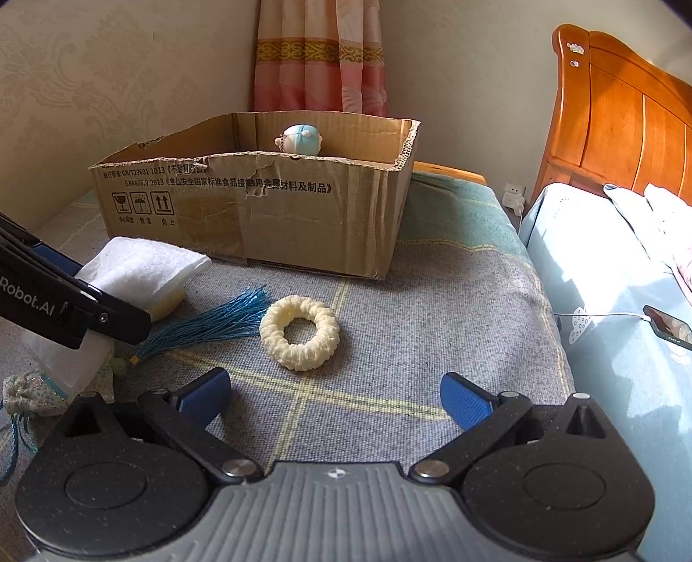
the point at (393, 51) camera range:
94 cm.
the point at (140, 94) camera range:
42 cm.
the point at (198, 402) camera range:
10 cm.
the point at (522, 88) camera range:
89 cm.
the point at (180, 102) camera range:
53 cm.
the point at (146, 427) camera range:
8 cm.
